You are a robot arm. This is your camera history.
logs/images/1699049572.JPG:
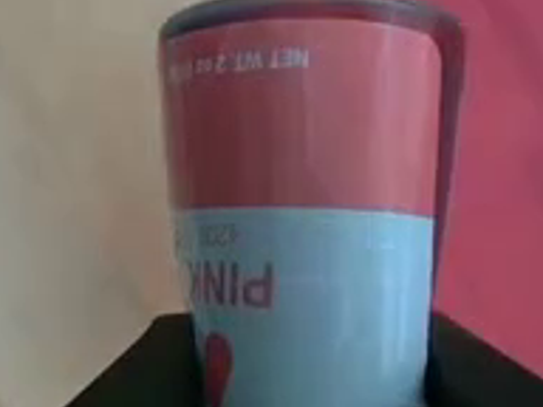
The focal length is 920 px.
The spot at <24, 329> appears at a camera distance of 25.0 cm.
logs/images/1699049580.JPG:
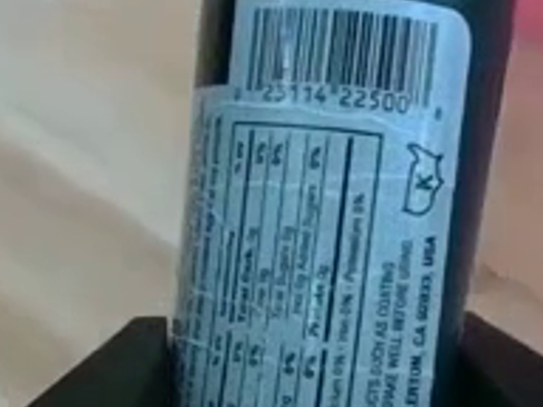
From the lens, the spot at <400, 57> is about 8.4 cm away.
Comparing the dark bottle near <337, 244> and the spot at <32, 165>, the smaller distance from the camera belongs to the dark bottle near <337, 244>.
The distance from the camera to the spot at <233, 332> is 8.7 cm.
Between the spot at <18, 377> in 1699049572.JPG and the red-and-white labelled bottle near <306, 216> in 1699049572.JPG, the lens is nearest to the red-and-white labelled bottle near <306, 216> in 1699049572.JPG.
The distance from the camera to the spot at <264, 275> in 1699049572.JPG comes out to 8.7 cm.
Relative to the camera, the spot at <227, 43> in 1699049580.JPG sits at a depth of 9.0 cm.
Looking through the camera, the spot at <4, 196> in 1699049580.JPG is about 30.0 cm away.
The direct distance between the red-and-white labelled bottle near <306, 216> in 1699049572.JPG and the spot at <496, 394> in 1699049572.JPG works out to 2.3 cm.
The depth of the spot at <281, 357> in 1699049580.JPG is 8.5 cm.
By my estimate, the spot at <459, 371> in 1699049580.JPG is 9.2 cm from the camera.
